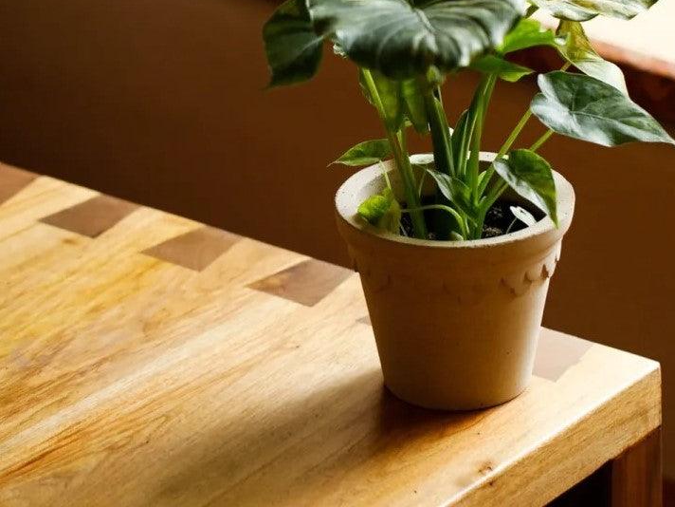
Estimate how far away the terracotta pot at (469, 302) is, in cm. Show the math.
Edge pixels: (389, 165), (389, 390)
Actual size ≈ 14.5 cm
Size in the image = 390 - 165 = 225 px
Focal length ≈ 3410 px
Depth = focal length · actual size / size in the image = 3410 · 14.5 / 225 = 219.8 cm
